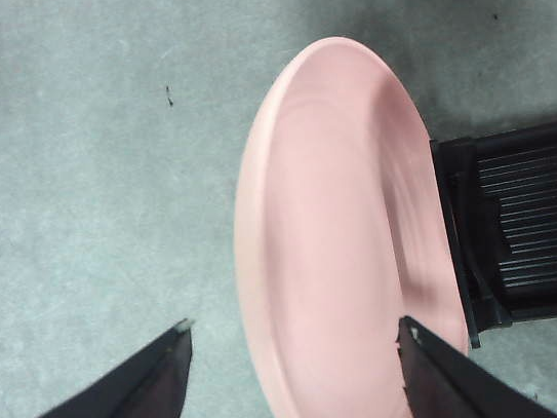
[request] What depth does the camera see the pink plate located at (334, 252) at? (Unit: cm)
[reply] 22.0 centimetres
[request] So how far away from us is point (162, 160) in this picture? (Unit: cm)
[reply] 36.4 centimetres
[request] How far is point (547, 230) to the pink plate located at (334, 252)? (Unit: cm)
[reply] 14.9 centimetres
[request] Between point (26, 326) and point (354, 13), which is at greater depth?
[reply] point (26, 326)
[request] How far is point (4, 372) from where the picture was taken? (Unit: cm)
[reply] 40.3 centimetres
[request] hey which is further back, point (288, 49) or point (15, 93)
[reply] point (15, 93)
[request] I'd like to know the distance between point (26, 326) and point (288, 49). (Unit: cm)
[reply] 31.0 centimetres
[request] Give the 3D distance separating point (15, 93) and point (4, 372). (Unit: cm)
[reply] 23.6 centimetres
